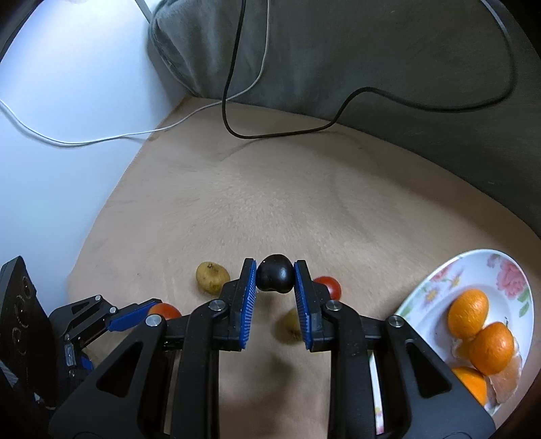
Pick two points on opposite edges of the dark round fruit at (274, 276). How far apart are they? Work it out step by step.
Real size: about 2.2 cm
Endpoints: (273, 291), (277, 254)
Size in the image = sqrt((277 - 273)^2 + (291 - 254)^2) = 37 px
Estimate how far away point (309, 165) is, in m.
0.195
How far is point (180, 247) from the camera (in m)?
0.194
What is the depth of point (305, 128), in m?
0.218
